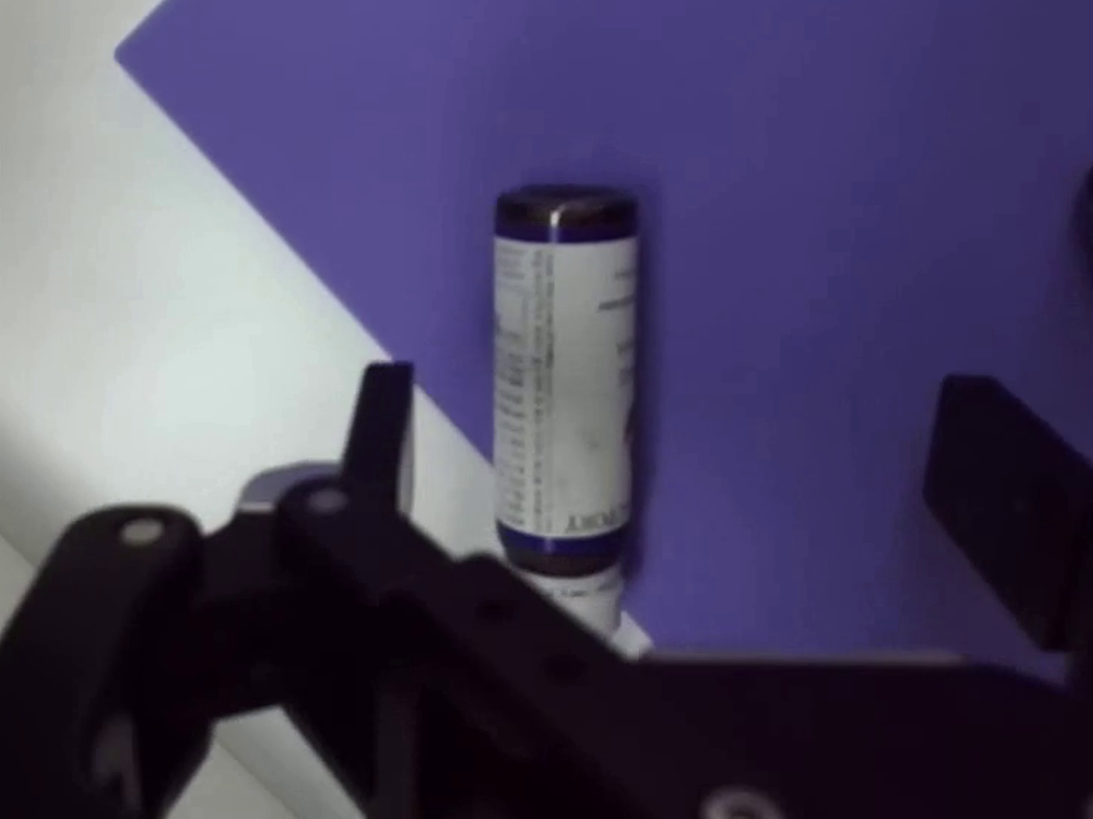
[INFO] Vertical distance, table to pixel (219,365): 0cm
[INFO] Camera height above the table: 19cm
